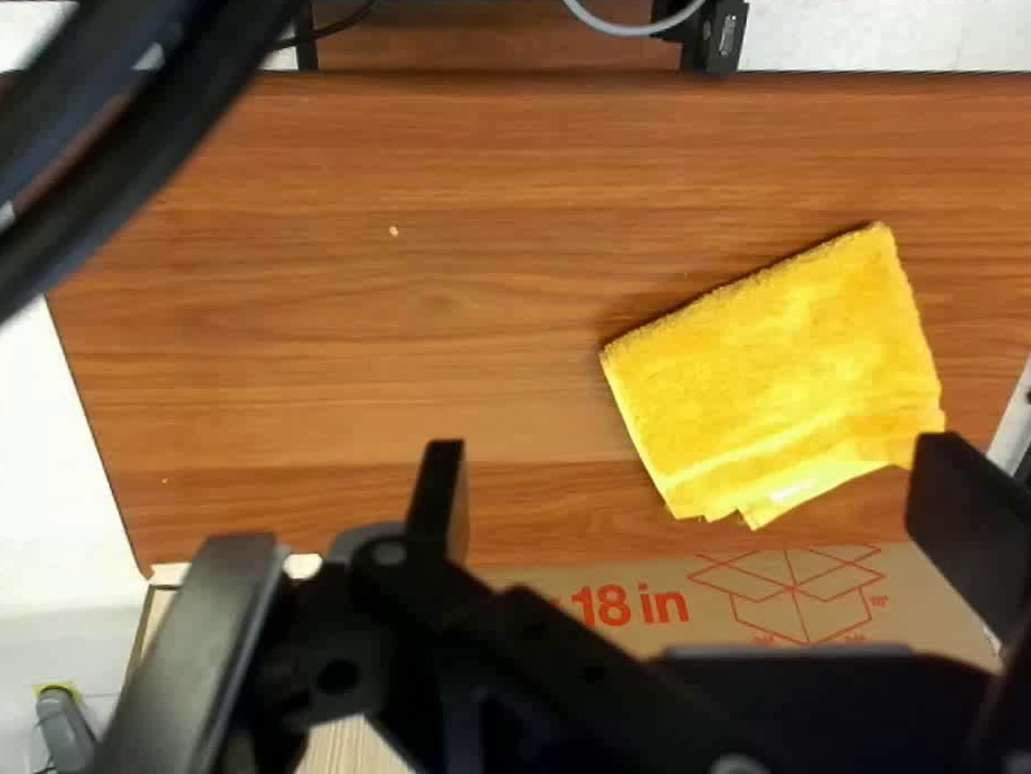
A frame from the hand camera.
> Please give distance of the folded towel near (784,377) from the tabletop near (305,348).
Roughly 29.1 centimetres in a straight line.
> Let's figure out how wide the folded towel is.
It measures about 18.6 centimetres.
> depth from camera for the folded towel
50.7 centimetres or so.
